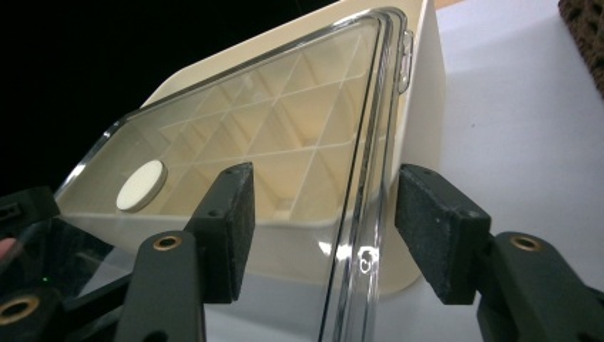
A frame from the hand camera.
is the spot at pixel (486, 34) behind the spot at pixel (165, 39) depth-wise Answer: No.
If you measured straight from the spot at pixel (514, 80) to the spot at pixel (486, 34) with a ruler, what would you get (centimeters)? Just the number. Answer: 6.9
I'm trying to tell which is farther from the camera, the spot at pixel (581, 217) or the spot at pixel (514, 80). Answer: spot at pixel (514, 80)
Compute the depth of the spot at pixel (460, 161) in camera coordinates. (in centimeters) Just the number. Answer: 18.2
